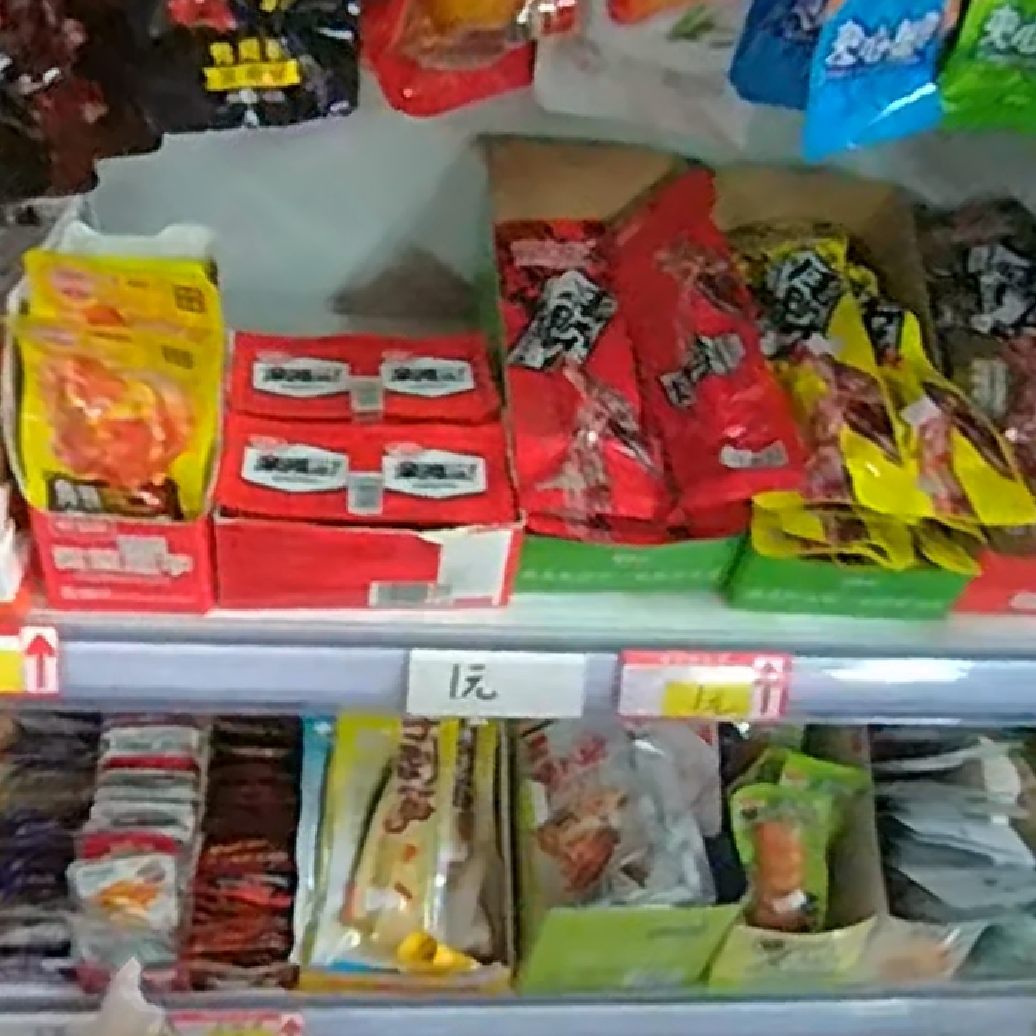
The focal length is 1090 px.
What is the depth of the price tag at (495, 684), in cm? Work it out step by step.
Edge pixels: (406, 682), (585, 687)
True size ≈ 9.0 cm
Size in pixels = √((585 − 406)² + (687 − 682)²) = 179 px
Distance = focal length × true size ÷ size in pixels = 1090 × 9.0 ÷ 179 = 54.8 cm
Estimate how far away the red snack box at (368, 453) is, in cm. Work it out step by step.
Edge pixels: (213, 490), (515, 490)
True size ≈ 16.1 cm
Size in pixels = 515 − 213 = 302 px
Distance = focal length × true size ÷ size in pixels = 1090 × 16.1 ÷ 302 = 58.1 cm
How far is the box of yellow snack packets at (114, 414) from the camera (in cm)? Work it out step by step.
Edge pixels: (121, 235), (101, 611)
True size ≈ 17.4 cm
Size in pixels = √((121 − 101)² + (611 − 235)²) = 377 px
Distance = focal length × true size ÷ size in pixels = 1090 × 17.4 ÷ 377 = 50.3 cm
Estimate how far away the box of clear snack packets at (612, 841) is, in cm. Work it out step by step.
Edge pixels: (626, 722), (626, 992)
True size ≈ 18.7 cm
Size in pixels = 992 − 722 = 270 px
Distance = focal length × true size ÷ size in pixels = 1090 × 18.7 ÷ 270 = 75.5 cm
